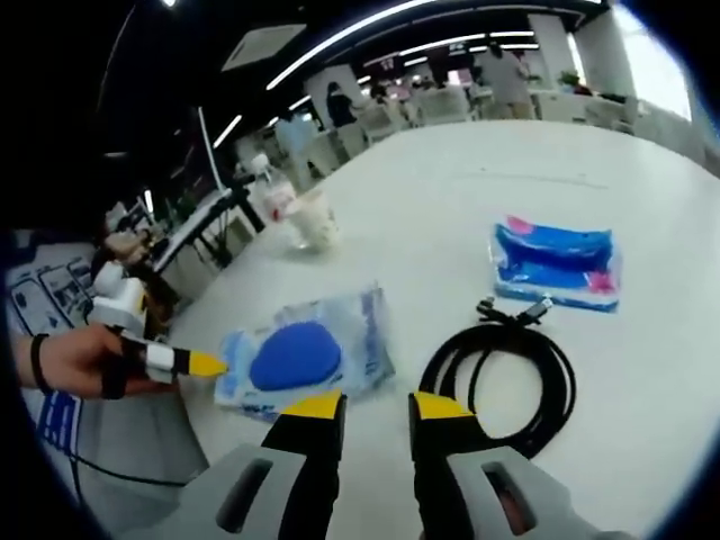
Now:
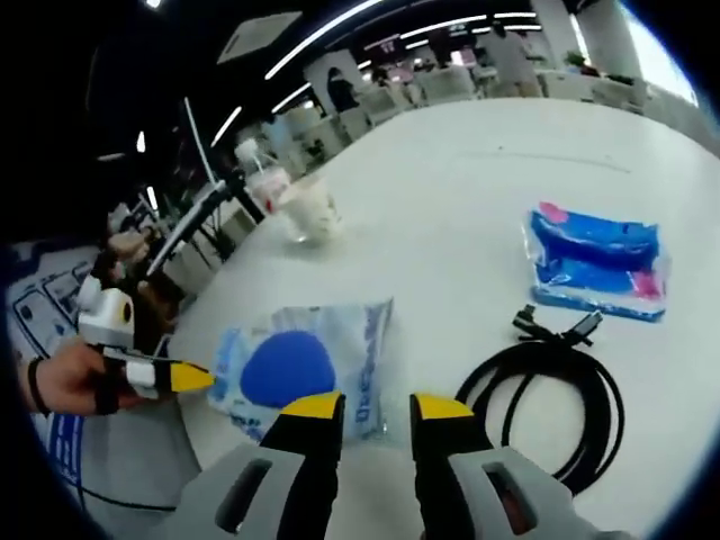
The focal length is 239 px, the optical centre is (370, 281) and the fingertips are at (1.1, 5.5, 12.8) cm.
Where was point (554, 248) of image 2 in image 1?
[514, 253]
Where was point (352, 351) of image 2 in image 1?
[354, 328]
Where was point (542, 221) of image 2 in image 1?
[505, 231]
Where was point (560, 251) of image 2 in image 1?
[520, 255]
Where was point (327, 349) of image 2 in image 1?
[332, 333]
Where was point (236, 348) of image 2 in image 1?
[241, 348]
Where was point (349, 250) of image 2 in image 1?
[345, 256]
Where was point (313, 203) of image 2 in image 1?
[316, 214]
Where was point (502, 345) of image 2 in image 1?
[464, 327]
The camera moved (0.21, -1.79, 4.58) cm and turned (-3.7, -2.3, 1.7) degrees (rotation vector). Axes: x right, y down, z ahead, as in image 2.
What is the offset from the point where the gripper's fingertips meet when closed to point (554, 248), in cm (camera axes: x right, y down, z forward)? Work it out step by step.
Same point in image 1: (514, 253)
Lens distortion: too large to triangulate
Depth ≈ 14.4 cm
Right of the camera ≈ 14.2 cm
Down from the camera ≈ -2.6 cm
Offset = (right, down, depth) - fingertips = (14.2, -2.6, 14.4) - (1.1, 5.5, 12.8) = (13.1, -8.1, 1.6) cm
Is that point where the fingertips would close? no
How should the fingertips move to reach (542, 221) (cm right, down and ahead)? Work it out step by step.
Same point in image 1: (505, 231)
Lens distortion: too large to triangulate
Depth ≈ 14.6 cm
Right of the camera ≈ 13.3 cm
Down from the camera ≈ -4.7 cm
Offset = (right, down, depth) - fingertips = (13.3, -4.7, 14.6) - (1.1, 5.5, 12.8) = (12.2, -10.2, 1.8) cm
Is that point where the fingertips would close? no
